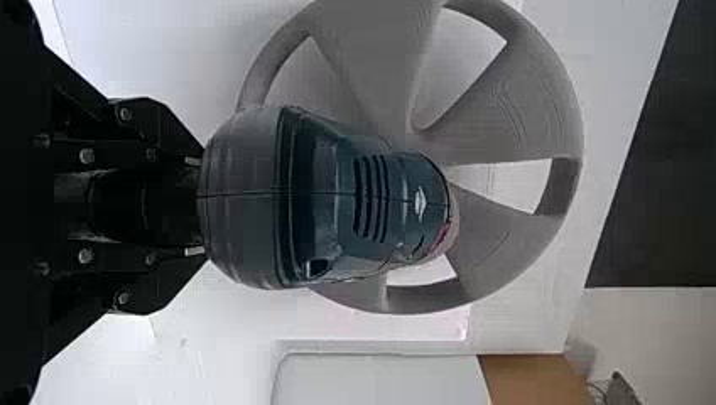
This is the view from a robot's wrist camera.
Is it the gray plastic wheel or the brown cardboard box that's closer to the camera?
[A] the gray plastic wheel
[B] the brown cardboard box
A
